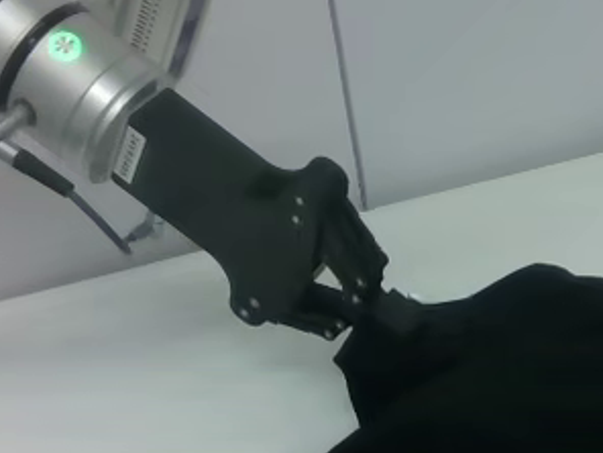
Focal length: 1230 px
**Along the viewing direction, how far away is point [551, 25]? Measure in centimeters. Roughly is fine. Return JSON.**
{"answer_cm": 84}

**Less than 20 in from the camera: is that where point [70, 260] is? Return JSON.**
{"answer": false}

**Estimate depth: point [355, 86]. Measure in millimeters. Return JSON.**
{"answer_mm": 821}

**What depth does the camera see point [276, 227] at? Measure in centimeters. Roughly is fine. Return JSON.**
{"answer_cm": 52}

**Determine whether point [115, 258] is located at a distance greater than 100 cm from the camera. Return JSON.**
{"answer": false}

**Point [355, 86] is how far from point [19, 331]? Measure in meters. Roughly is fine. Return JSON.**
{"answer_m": 0.27}

